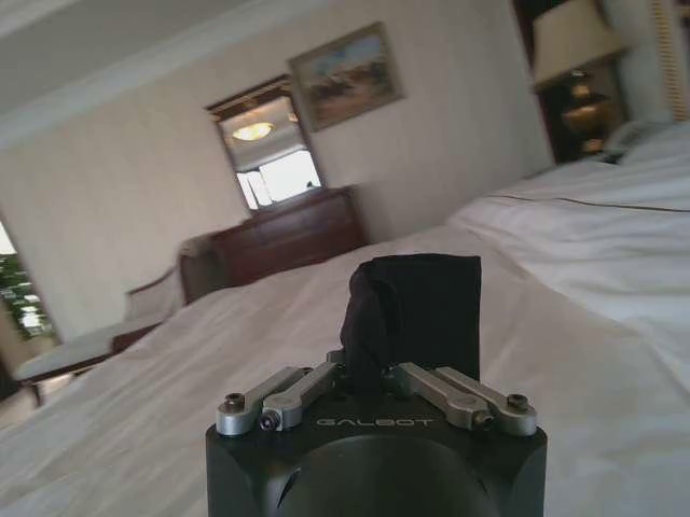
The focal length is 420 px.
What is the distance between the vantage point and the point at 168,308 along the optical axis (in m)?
3.24

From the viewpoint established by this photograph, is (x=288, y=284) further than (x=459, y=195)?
No

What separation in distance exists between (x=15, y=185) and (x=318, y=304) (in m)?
4.19

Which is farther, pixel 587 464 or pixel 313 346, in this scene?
pixel 313 346

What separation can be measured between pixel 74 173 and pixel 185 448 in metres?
4.05

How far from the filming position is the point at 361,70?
3335mm

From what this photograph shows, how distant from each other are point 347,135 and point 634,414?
3.33m

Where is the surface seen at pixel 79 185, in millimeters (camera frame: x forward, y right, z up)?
(3797, -2357, 696)

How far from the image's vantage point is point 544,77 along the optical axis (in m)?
2.04

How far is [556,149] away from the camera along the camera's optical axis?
3.18 meters

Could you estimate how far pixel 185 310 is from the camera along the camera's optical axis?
1542mm

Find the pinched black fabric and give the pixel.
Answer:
[415, 312]

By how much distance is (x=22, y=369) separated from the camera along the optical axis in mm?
3369

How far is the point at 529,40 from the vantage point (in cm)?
300.0

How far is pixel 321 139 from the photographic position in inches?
137.20

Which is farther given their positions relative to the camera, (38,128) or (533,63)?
(38,128)

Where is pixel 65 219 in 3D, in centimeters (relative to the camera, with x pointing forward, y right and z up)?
(388.1, -253.9, 40.2)

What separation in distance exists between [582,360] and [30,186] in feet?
15.37
